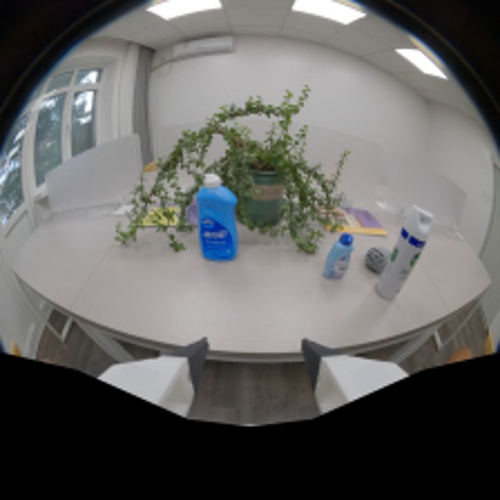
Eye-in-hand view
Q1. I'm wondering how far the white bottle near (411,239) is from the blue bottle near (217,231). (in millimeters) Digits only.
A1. 389

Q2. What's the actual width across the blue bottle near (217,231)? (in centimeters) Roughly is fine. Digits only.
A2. 7

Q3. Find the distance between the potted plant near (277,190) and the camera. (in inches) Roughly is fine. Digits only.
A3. 20

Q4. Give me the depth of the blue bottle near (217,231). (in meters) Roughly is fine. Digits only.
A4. 0.40

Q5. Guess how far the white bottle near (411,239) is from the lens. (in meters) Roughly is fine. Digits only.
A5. 0.26

